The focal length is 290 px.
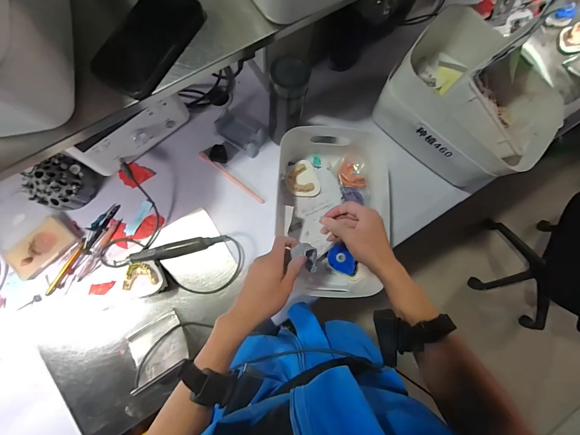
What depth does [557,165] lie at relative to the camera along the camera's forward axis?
4.646ft

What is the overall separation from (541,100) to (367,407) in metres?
0.628

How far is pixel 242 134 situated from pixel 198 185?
149mm

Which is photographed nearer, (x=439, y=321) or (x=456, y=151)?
(x=439, y=321)

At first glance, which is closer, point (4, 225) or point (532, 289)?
point (4, 225)

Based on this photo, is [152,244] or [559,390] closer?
[152,244]

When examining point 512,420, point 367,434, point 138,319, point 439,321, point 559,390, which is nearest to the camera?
point 367,434

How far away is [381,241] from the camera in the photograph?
438mm

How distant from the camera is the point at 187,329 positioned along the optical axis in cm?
58.2

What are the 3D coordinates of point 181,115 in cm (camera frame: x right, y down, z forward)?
(-22.5, -21.3, 60.1)

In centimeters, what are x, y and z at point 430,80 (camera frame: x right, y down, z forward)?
(29.5, -28.7, 60.6)

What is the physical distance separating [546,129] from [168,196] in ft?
2.413

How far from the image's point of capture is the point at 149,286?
21.07 inches

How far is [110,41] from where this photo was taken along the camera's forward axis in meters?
0.387

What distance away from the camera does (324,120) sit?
0.653 m

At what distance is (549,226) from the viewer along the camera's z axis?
56.54 inches

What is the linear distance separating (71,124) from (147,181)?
0.238 metres

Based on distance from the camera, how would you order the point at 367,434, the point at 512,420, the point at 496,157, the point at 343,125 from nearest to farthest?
the point at 367,434, the point at 512,420, the point at 496,157, the point at 343,125

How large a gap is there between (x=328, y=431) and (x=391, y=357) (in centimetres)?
19.6

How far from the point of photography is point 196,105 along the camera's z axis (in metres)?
0.642

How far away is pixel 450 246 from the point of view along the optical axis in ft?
5.189

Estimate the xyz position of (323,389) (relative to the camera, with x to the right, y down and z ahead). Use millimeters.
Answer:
(33, 169, 284)

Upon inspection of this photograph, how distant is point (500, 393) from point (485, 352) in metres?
1.745
